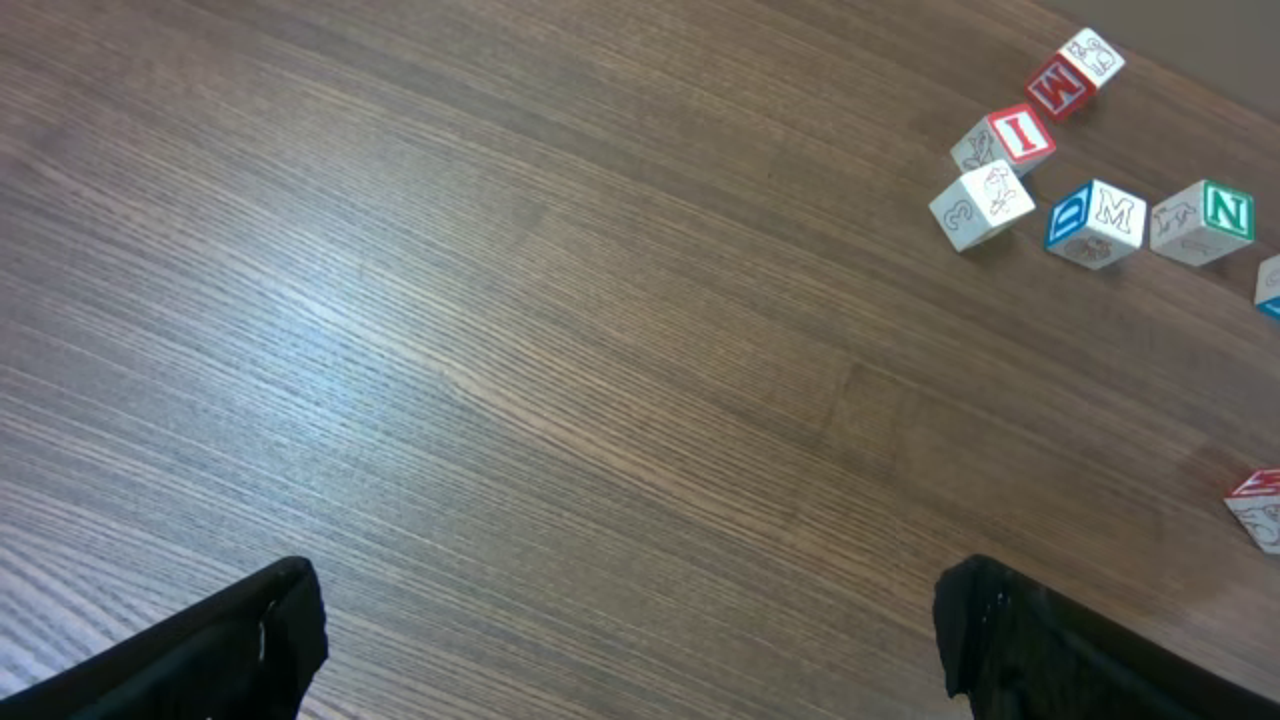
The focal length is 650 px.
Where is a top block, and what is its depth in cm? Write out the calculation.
Pixel: (1087, 63)
Endpoints: (1054, 56), (1093, 95)
Apparent size = √((1093 − 1054)² + (95 − 56)²) = 55 px
Actual size ≈ 3.0 cm
Depth = focal length × actual size ÷ apparent size = 650 × 3.0 ÷ 55 = 35.5 cm
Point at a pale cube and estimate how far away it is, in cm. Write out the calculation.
Pixel: (985, 201)
Endpoints: (962, 175), (999, 232)
Apparent size = √((999 − 962)² + (232 − 175)²) = 68 px
Actual size ≈ 3.3 cm
Depth = focal length × actual size ÷ apparent size = 650 × 3.3 ÷ 68 = 31.5 cm
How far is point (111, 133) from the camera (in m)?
0.282
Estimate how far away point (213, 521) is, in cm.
24.4
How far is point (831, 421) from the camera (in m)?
0.297
